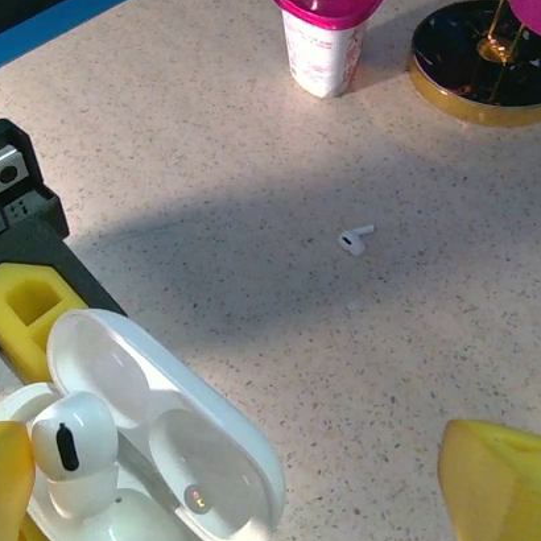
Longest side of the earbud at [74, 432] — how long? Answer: 22mm.
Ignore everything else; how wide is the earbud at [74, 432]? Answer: 14mm.
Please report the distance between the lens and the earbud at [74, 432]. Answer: 96mm.
